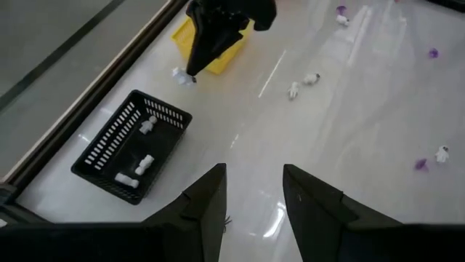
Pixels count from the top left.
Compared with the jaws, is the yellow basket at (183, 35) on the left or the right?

Left

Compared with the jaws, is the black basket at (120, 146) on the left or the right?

Left

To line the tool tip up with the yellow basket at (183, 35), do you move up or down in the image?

Up

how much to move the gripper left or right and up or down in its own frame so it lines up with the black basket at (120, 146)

20.3 centimetres to the left; 10.0 centimetres down

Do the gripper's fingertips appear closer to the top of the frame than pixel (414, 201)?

Yes

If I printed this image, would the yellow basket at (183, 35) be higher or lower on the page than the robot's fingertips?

Higher

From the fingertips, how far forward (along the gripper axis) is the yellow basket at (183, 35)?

40.2 centimetres

